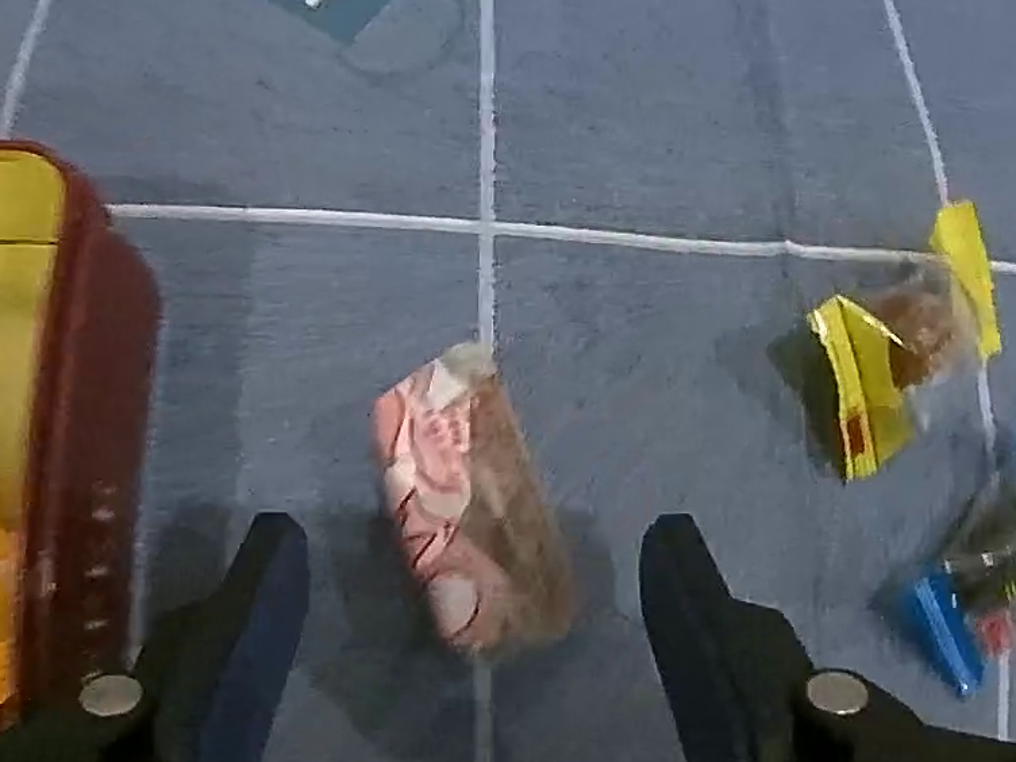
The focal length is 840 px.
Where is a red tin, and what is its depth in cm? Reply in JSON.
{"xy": [96, 377], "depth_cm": 13.6}
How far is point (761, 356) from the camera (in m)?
0.177
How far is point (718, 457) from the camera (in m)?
0.169
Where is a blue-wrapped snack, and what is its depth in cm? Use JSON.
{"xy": [1000, 553], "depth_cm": 14.5}
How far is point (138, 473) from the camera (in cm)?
15.7
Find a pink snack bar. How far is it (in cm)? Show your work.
Pixel: (473, 505)
Edges: (415, 370), (520, 648)
Apparent span = √((520 - 415)² + (648 - 370)²) = 297 px
Actual span ≈ 4.9 cm
Distance = focal length · actual span / apparent span = 840 · 4.9 / 297 = 13.9 cm
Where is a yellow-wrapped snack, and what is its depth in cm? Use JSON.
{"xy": [893, 349], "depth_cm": 15.5}
